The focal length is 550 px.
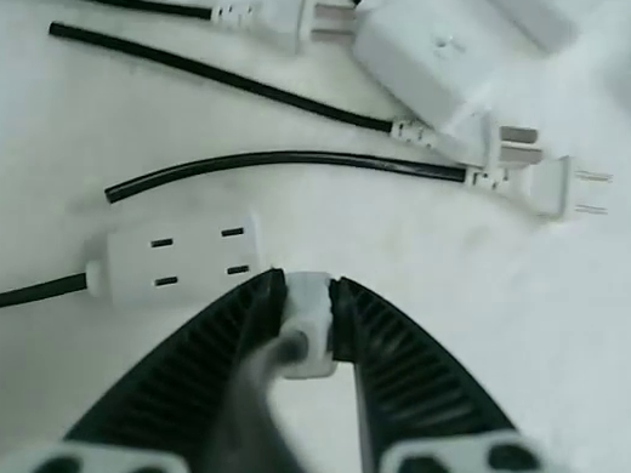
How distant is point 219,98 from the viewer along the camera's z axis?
0.19m

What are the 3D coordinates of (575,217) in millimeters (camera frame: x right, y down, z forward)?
(95, -7, 204)

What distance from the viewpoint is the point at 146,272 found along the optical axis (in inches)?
7.08

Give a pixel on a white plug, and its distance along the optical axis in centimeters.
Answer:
[312, 313], 12.3 centimeters

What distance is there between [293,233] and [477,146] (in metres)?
0.07

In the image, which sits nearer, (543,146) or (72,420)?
(72,420)

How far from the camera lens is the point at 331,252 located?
0.19 m

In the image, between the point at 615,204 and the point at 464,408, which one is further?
the point at 615,204

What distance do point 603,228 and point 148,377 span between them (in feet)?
0.58

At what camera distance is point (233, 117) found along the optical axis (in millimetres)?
192

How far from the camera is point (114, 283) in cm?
17.8

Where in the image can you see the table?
[74, 408]

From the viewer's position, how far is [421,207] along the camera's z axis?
19.7 centimetres

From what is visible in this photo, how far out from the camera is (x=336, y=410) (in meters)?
0.18

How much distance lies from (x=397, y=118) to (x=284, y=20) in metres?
0.06

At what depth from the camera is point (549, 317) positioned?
0.20 metres

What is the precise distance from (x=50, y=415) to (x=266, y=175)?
101 millimetres

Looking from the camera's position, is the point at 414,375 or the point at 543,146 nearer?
the point at 414,375

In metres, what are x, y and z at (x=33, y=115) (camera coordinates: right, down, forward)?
(-0.094, -0.040, 0.183)
